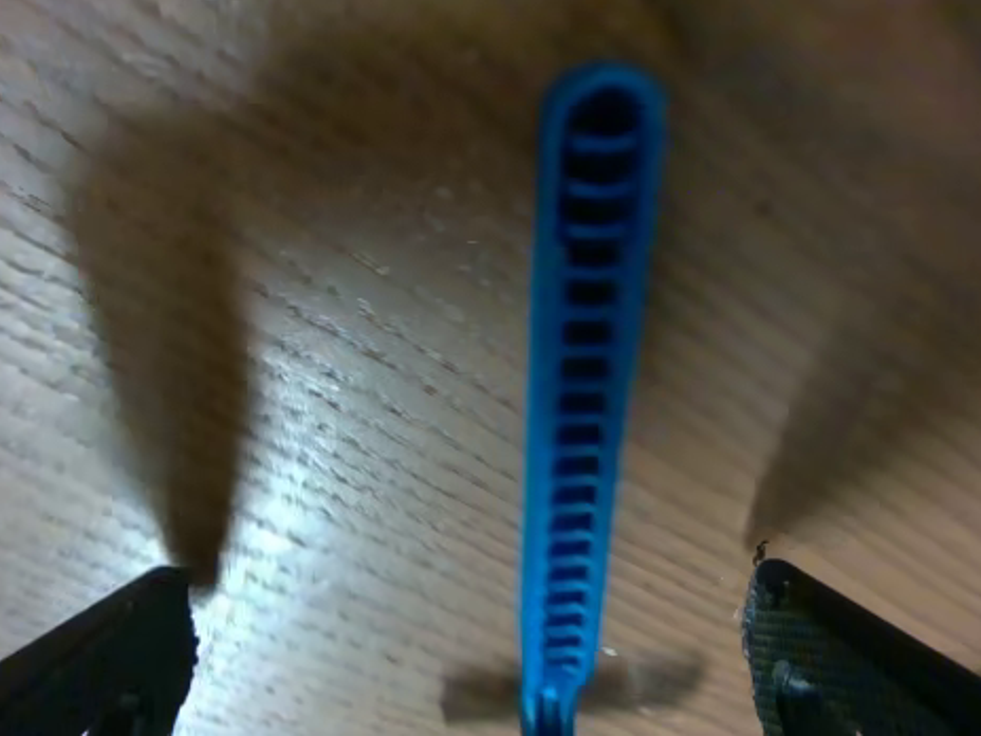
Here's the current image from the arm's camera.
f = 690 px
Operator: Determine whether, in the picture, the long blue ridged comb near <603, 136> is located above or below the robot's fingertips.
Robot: The long blue ridged comb near <603, 136> appears above the robot's fingertips in the picture.
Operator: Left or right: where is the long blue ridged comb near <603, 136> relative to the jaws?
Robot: From what I can see, right.
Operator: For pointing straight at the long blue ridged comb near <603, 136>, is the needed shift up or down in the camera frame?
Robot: Up in the wrist-cam view.
